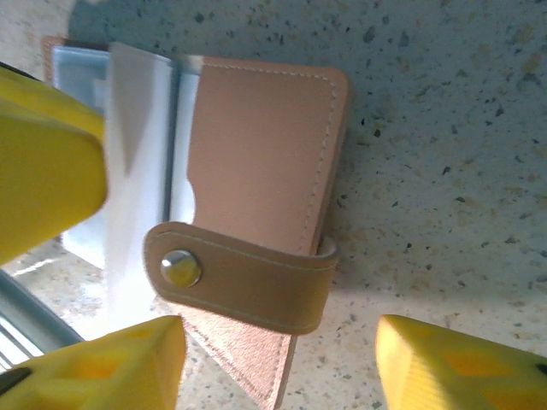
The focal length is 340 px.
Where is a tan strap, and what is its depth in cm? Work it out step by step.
Pixel: (240, 277)
Edge pixels: (145, 266), (328, 291)
Span in the image = sqrt((328 - 145)^2 + (291 - 266)^2) = 185 px
True span: about 4.5 cm
Depth = focal length * true span / span in the image = 340 * 4.5 / 185 = 8.3 cm
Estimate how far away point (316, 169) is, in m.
0.09
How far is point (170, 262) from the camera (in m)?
0.08
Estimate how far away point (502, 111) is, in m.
0.08
